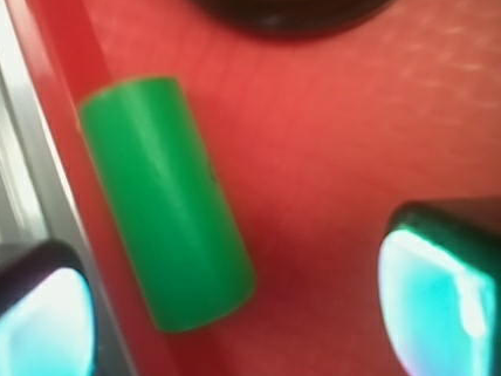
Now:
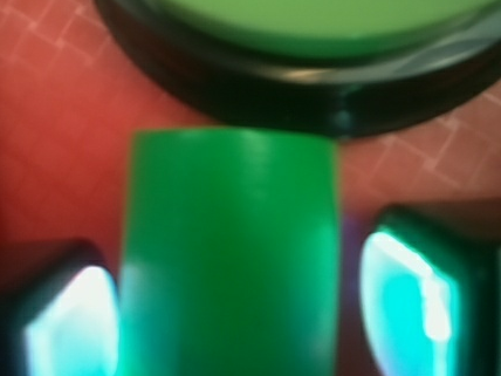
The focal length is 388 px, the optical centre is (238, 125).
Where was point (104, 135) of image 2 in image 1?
[186, 62]
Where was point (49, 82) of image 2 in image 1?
[144, 39]
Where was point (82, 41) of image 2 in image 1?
[159, 10]
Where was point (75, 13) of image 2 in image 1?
out of view
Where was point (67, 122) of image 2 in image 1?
[161, 59]
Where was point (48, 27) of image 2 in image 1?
[136, 6]
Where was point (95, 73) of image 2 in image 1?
[172, 27]
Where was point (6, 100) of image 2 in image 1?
[119, 55]
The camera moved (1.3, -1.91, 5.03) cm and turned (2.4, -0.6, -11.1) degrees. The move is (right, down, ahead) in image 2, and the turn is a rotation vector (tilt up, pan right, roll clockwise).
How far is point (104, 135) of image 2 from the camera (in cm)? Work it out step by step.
Match in image 1: (186, 62)
Lens distortion: small
Corrected for the turn = (186, 62) rotated by (-2.4, 0.6, 11.1) degrees = (202, 70)
Disparity in x = 202 - 104 = 98 px
Pixels from centre = 202 - 238 = -36 px
Depth = (focal length * move right - pixels from centre * move ahead) / disparity = (388 * 1.3 - (-36) * 5.03) / 98 = (504.4 - (-181.08)) / 98 = 685.48 / 98 = 7.0 cm
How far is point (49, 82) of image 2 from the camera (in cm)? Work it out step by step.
Match in image 1: (144, 39)
Lens distortion: small
Corrected for the turn = (144, 39) rotated by (-2.4, 0.6, 11.1) degrees = (166, 40)
Disparity in x = 166 - 49 = 117 px
Pixels from centre = 166 - 238 = -72 px
Depth = (focal length * move right - pixels from centre * move ahead) / disparity = (388 * 1.3 - (-72) * 5.03) / 117 = (504.4 - (-362.16)) / 117 = 866.56 / 117 = 7.4 cm
